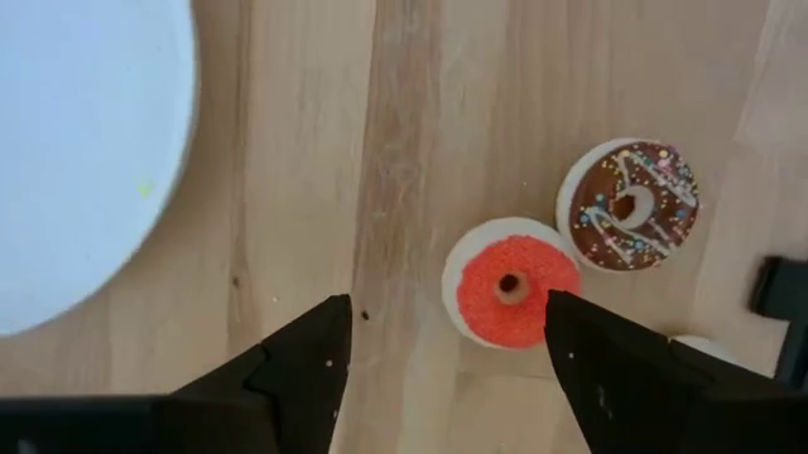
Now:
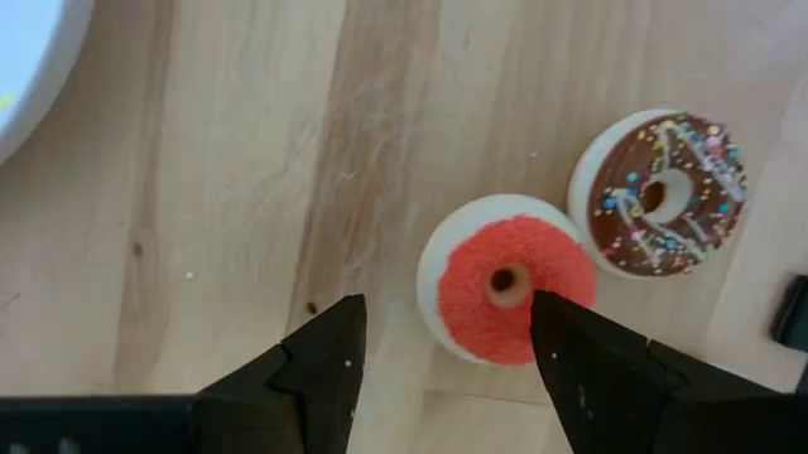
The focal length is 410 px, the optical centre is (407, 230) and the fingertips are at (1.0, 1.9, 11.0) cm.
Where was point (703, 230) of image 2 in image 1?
[665, 231]
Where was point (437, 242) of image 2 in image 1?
[454, 259]
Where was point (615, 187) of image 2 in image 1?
[587, 206]
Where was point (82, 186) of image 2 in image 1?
[195, 241]
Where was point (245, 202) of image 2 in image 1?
[309, 240]
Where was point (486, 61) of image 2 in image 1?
[479, 116]
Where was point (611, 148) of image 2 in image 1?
[582, 175]
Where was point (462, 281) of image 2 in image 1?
[475, 287]
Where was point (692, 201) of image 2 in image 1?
[655, 209]
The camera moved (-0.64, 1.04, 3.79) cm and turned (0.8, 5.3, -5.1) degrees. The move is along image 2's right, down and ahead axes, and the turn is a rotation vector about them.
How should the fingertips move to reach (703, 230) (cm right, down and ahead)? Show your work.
Match in image 1: (665, 231)
Lens distortion: small
With the camera's turn undone = (665, 231) rotated by (-0.8, -5.3, 5.1) degrees = (614, 257)
Disparity in x = 614 − 703 = -89 px
Pixels from centre = 614 − 407 = 207 px
Depth = (focal length × move right − pixels from centre × move ahead) / disparity = (410 × (-0.64) − 207 × 3.79) / (-89) = (-262.4 − 784.53) / (-89) = -1046.93 / (-89) = 11.8 cm
Right of the camera = (x − centre x) × depth / focal length = (703 − 407) × 11.8 / 410 = 8.5 cm
Down from the camera = (y − centre y) × depth / focal length = (230 − 230) × 11.8 / 410 = 0.0 cm
Offset = (right, down, depth) − fingertips = (8.5, 0.0, 11.8) − (1.0, 1.9, 11.0) = (7.5, -1.9, 0.8) cm
Would the fingertips close on that exact spot? no
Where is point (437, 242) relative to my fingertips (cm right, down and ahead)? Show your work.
Match in image 1: (454, 259)
Lens distortion: small
With the camera's turn undone = (454, 259) rotated by (-0.8, -5.3, 5.1) degrees = (413, 267)
Disparity in y = 267 − 242 = 25 px
Pixels from centre = 267 − 230 = 37 px
Depth = (focal length × move down − pixels from centre × move ahead) / disparity = (410 × 1.04 − 37 × 3.79) / 25 = (426.4 − 140.23) / 25 = 286.17 / 25 = 11.4 cm
Right of the camera = (x − centre x) × depth / focal length = (437 − 407) × 11.4 / 410 = 0.8 cm
Down from the camera = (y − centre y) × depth / focal length = (242 − 230) × 11.4 / 410 = 0.3 cm
Offset = (right, down, depth) − fingertips = (0.8, 0.3, 11.4) − (1.0, 1.9, 11.0) = (-0.2, -1.6, 0.4) cm
Would the fingertips close on that exact spot? maybe
